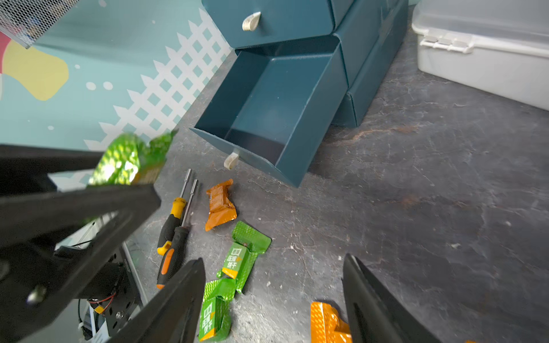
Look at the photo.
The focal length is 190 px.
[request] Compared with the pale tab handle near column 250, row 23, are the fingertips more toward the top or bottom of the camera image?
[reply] bottom
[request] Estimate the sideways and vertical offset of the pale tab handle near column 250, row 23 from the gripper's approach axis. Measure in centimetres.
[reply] left by 2.6 cm / up by 12.7 cm
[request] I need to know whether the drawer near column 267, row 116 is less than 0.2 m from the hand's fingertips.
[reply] no
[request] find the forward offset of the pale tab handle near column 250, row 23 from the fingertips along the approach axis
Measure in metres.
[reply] 0.211 m
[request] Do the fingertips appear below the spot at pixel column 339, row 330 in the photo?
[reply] no
